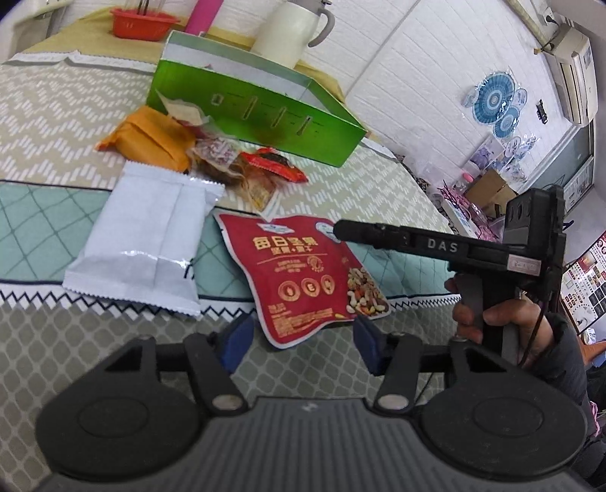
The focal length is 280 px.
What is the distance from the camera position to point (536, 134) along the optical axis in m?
1.290

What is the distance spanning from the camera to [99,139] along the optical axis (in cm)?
18.1

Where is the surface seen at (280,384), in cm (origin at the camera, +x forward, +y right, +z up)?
(14.7, -1.8, -7.5)

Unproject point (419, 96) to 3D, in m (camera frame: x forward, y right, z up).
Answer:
(0.922, 0.419, 0.606)

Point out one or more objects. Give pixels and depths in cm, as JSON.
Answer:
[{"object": "red pouch", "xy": [303, 281], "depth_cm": 19.3}]

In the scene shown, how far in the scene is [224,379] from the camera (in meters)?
0.067

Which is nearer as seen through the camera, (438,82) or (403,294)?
(403,294)

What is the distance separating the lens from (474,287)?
0.666 feet

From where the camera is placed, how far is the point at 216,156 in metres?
0.213

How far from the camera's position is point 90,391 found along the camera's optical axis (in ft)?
0.162

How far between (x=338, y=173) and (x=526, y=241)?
265 millimetres

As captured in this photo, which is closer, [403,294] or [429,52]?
[403,294]

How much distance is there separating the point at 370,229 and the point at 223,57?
385mm

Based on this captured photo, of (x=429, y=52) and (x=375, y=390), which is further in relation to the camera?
(x=429, y=52)

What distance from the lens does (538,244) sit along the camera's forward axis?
0.524 ft

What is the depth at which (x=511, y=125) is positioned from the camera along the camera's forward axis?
1.170m

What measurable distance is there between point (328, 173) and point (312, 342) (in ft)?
0.801

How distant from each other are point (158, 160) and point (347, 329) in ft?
0.644
